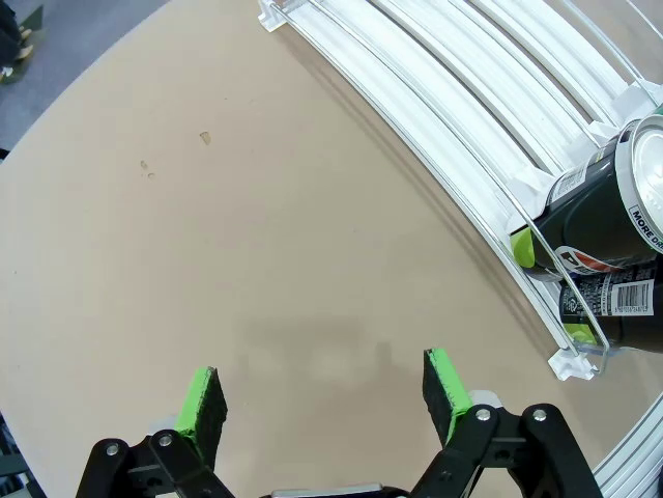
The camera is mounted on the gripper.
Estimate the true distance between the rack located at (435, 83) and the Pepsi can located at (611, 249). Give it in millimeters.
187 mm
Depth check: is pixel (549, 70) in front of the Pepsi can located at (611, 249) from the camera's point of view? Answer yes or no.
No
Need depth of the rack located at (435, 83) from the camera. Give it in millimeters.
259 mm
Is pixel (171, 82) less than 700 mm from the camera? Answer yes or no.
Yes
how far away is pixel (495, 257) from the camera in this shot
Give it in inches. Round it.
10 in
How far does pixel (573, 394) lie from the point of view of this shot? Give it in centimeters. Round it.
22 cm
